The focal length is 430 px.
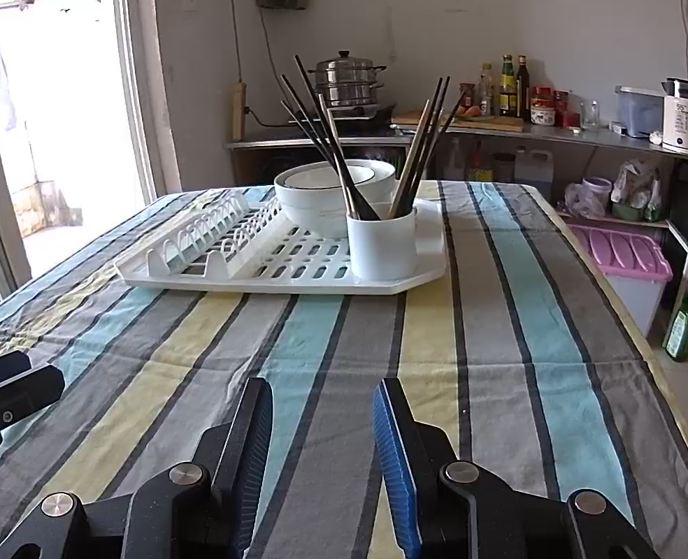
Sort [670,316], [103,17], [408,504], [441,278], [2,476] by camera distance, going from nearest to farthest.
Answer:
[408,504], [2,476], [441,278], [103,17], [670,316]

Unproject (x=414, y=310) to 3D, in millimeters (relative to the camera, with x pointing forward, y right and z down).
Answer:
(382, 63, 28)

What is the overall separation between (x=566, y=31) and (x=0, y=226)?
80.22 inches

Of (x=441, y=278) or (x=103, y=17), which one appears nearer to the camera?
(x=441, y=278)

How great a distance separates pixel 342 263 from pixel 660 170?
1539 mm

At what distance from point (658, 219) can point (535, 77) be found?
745mm

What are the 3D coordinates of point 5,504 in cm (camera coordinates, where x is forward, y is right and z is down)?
(18.3, -21.6, 14.6)

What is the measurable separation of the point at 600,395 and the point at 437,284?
0.661ft

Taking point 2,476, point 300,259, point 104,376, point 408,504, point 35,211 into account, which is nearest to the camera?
point 408,504

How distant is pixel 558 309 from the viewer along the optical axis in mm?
362

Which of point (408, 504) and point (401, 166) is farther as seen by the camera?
point (401, 166)

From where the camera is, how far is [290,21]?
1.700 m

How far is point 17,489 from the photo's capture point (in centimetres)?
19.7

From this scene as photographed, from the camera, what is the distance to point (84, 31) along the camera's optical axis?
84.21 inches

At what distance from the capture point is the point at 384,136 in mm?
1356

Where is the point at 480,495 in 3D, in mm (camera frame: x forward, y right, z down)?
(72, 27, 41)

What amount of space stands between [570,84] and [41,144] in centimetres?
359.7

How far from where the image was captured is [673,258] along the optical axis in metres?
1.259

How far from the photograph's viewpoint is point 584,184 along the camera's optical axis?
4.853 feet

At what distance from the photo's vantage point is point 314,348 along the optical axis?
338 mm

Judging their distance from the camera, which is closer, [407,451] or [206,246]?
[407,451]

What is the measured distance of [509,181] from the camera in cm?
157.3

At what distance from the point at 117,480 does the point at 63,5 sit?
326.0 cm
